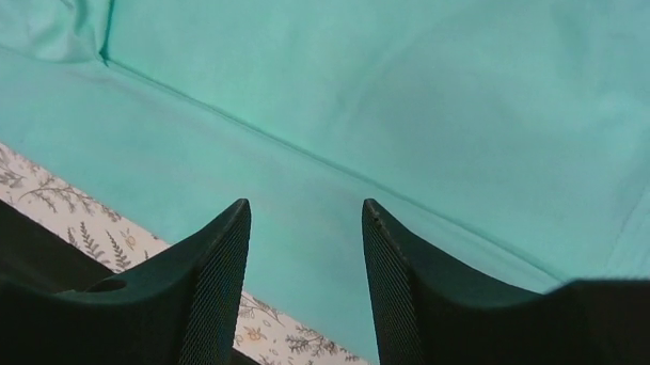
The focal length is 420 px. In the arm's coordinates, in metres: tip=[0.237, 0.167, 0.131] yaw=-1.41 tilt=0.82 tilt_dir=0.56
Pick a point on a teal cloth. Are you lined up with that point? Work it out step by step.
Teal cloth: pixel (434, 56)
Where the gripper would land, going straight down: (380, 162)
Gap right in the picture ≈ 0.030 m
Gap up in the picture ≈ 0.062 m
Picture right, in the arm's axes = (cos(yaw), sin(yaw)) = (cos(-1.41), sin(-1.41)) = (0.160, -0.987)
Picture up, in the arm's axes = (-sin(yaw), cos(yaw)) = (0.987, 0.160)
Move = gap right × picture right + gap up × picture up = 0.030 × (0.160, -0.987) + 0.062 × (0.987, 0.160) = (0.066, -0.020) m
New position = tip + move = (0.237, 0.167) + (0.066, -0.020) = (0.303, 0.147) m
Length of the move = √(0.066² + (-0.020)²) = 0.069 m
Lined up (within 0.02 m)? 0.069 ≥ 0.02, so no
